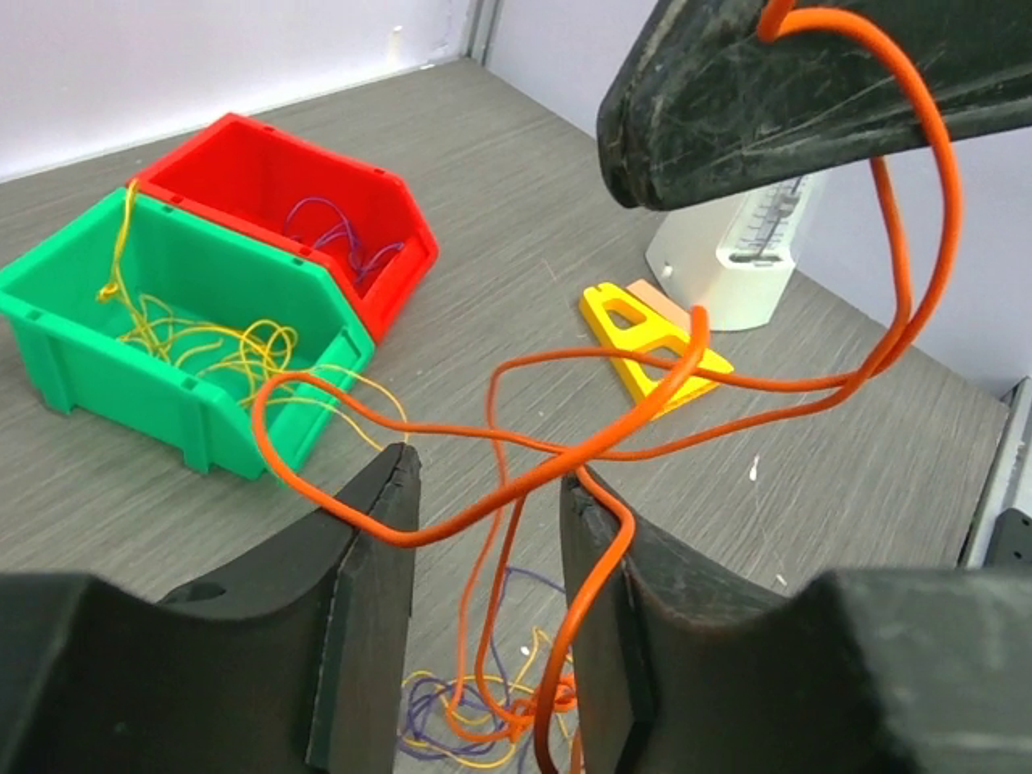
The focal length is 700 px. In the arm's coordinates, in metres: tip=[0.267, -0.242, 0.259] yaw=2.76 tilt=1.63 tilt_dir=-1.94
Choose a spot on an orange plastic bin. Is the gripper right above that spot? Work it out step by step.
Orange plastic bin: pixel (300, 197)
Spot straight below the gripper: below the picture
Error right in the picture ≈ -0.111 m
Error up in the picture ≈ 0.387 m
Picture right, in the arm's axes = (cos(yaw), sin(yaw)) = (cos(2.76), sin(2.76)) = (-0.928, 0.372)
Picture up, in the arm's axes = (-sin(yaw), cos(yaw)) = (-0.372, -0.928)
Move = error right · picture right + error up · picture up = -0.111 · (-0.928, 0.372) + 0.387 · (-0.372, -0.928) = (-0.041, -0.400) m
Goal = tip + move = (0.267, -0.242) + (-0.041, -0.400) = (0.226, -0.642) m
Length of the move = √((-0.041)² + (-0.400)²) = 0.402 m
Lined up (within 0.02 m)? 0.402 ≥ 0.02, so no
